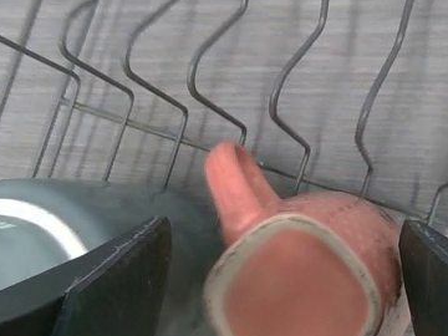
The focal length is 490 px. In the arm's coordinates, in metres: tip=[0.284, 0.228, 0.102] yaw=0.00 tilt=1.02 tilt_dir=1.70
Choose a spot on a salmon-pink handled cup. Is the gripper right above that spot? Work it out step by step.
Salmon-pink handled cup: at (303, 308)
Going straight down, the gripper lands at: (282, 233)
Error right in the image ≈ 0.010 m
Error up in the image ≈ -0.020 m
Image right, in the arm's axes = (cos(yaw), sin(yaw)) = (cos(0.00), sin(0.00)) = (1.000, 0.000)
Image up, in the arm's axes = (-sin(yaw), cos(yaw)) = (0.000, 1.000)
Move = error right · image right + error up · image up = 0.010 · (1.000, 0.000) + (-0.020) · (0.000, 1.000) = (0.010, -0.020) m
Target = tip + move = (0.284, 0.228) + (0.010, -0.020) = (0.294, 0.208) m
Length of the move = √(0.010² + (-0.020)²) = 0.022 m
Lined up (within 0.02 m)? 0.022 ≥ 0.02, so no
